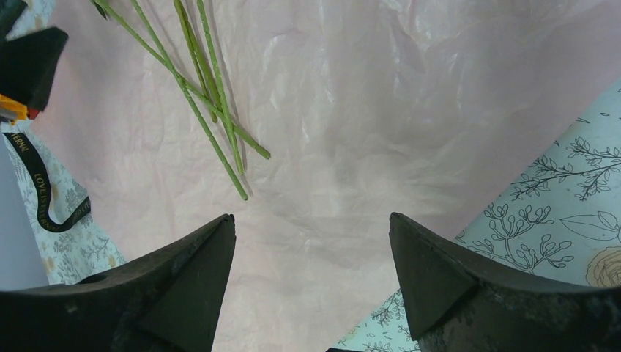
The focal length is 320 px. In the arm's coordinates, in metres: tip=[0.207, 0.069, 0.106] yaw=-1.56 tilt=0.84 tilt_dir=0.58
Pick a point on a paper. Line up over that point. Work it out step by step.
Paper: at (406, 98)
Where the gripper would land: (383, 181)
Error right in the picture ~ 0.014 m
Error up in the picture ~ 0.059 m
Picture right, in the arm's axes = (cos(yaw), sin(yaw)) = (cos(-1.56), sin(-1.56)) = (0.011, -1.000)
Picture up, in the arm's axes = (-sin(yaw), cos(yaw)) = (1.000, 0.011)
Move = error right * picture right + error up * picture up = 0.014 * (0.011, -1.000) + 0.059 * (1.000, 0.011) = (0.059, -0.013) m
New position = tip + move = (0.207, 0.069) + (0.059, -0.013) = (0.266, 0.056) m
Length of the move = sqrt(0.059**2 + (-0.013)**2) = 0.060 m
Lined up already (within 0.02 m)? 0.060 >= 0.02, so no
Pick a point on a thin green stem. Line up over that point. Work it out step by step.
Thin green stem: at (208, 104)
Where the gripper would land: (383, 181)
Error right in the picture ~ -0.170 m
Error up in the picture ~ 0.060 m
Picture right, in the arm's axes = (cos(yaw), sin(yaw)) = (cos(-1.56), sin(-1.56)) = (0.011, -1.000)
Picture up, in the arm's axes = (-sin(yaw), cos(yaw)) = (1.000, 0.011)
Move = error right * picture right + error up * picture up = -0.170 * (0.011, -1.000) + 0.060 * (1.000, 0.011) = (0.058, 0.171) m
New position = tip + move = (0.207, 0.069) + (0.058, 0.171) = (0.265, 0.240) m
Length of the move = sqrt(0.058**2 + 0.171**2) = 0.181 m
Lined up already (within 0.02 m)? 0.181 >= 0.02, so no
